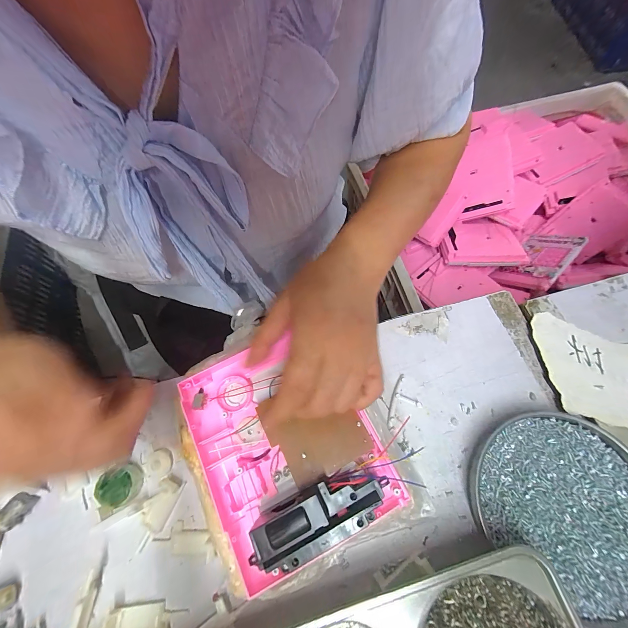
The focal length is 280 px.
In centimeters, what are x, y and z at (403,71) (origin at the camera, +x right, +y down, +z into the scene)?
(6.3, -17.2, 19.9)

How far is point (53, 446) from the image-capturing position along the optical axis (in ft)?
0.453

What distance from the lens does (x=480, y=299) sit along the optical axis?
0.307 m

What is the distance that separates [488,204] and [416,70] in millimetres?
514

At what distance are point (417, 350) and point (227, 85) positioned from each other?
26.4 centimetres

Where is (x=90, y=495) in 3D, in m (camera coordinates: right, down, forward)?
(-0.204, 0.166, 0.256)

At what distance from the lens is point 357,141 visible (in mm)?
251

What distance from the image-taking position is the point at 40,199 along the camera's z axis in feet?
0.571

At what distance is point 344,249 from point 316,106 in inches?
3.87

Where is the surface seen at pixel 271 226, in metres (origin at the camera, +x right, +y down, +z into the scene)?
(-0.037, -0.076, 0.244)

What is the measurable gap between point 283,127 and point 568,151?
0.839 meters

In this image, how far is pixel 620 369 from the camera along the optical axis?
0.261 metres

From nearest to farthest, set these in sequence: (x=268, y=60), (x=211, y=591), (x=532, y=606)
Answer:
(x=268, y=60), (x=532, y=606), (x=211, y=591)

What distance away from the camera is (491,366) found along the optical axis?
0.281m

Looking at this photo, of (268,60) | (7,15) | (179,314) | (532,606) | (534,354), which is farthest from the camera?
(179,314)

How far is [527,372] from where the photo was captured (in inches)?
10.93

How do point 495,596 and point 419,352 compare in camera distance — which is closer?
point 495,596

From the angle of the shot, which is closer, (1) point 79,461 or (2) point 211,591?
(1) point 79,461

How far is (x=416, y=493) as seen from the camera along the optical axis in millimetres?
217

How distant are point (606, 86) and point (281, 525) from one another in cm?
131.8

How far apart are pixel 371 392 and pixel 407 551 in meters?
0.140

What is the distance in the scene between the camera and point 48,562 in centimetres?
24.1

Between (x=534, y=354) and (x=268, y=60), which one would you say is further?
(x=534, y=354)
